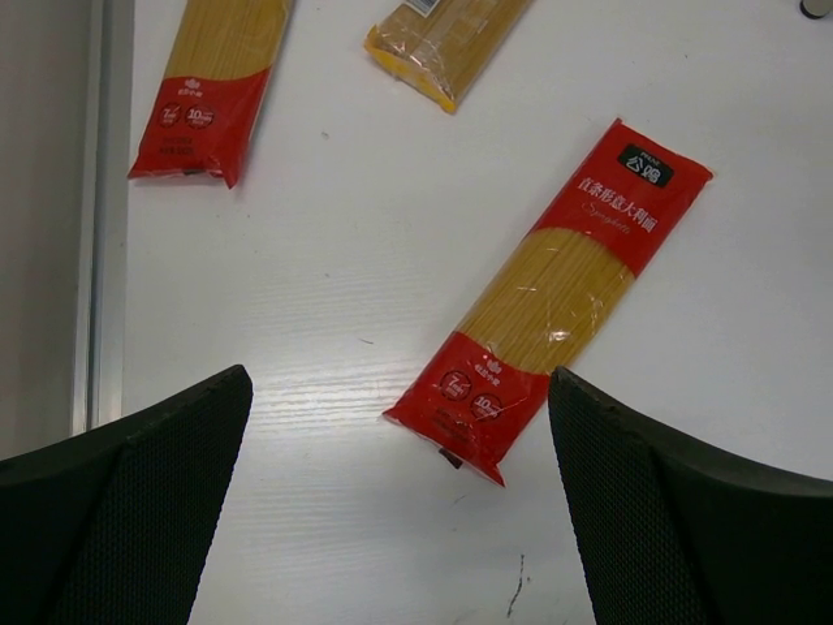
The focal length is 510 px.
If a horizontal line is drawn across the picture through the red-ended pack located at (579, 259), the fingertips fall below it.
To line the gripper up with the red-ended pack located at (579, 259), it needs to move 0.12 m to the right.
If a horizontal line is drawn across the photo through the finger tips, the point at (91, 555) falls below it.
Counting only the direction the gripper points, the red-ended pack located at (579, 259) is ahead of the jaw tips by 0.18 m.
